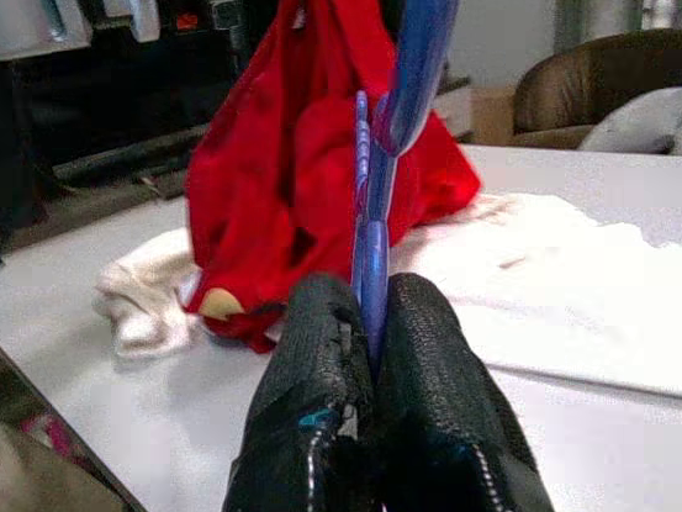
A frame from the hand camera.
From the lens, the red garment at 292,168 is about 30.4 cm away.
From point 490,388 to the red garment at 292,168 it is 25.3 cm.
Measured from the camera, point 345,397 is 6.0 cm away.
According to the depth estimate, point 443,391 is 6.2 cm from the camera.
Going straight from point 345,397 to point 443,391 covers 1.2 cm.
